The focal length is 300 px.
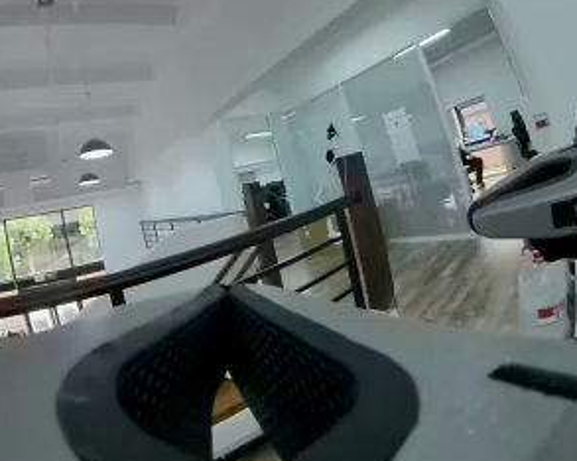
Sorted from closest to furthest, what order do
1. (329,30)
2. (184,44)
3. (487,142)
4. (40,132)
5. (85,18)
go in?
(329,30) < (85,18) < (184,44) < (40,132) < (487,142)

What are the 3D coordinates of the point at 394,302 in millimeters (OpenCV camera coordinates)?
(834, 580, 2444)

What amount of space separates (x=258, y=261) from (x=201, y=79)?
2.354 meters

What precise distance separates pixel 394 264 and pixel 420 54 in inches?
101.68

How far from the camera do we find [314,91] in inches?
177.89

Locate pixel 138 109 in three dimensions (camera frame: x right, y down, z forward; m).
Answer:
(-3.198, -2.514, 5.465)

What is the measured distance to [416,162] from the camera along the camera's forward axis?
3.887 m

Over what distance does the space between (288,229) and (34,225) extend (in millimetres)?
6709

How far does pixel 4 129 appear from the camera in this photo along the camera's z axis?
12.690ft

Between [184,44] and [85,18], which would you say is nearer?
[85,18]

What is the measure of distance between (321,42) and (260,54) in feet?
1.971

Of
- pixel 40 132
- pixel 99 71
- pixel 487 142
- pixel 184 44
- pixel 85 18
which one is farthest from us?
pixel 487 142

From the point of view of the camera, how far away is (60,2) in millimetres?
2087

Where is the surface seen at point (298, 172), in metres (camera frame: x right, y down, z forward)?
(0.194, -1.025, 5.341)

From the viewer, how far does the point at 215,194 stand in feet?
14.320

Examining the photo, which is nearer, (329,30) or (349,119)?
(329,30)

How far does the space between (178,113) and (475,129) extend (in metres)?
6.585

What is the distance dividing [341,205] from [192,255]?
112.7cm

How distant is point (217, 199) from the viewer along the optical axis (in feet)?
14.403

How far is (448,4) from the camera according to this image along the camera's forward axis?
8.486ft

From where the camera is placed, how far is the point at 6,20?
185.8 cm

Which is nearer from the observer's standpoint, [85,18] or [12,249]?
[85,18]

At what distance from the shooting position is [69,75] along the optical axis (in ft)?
11.532
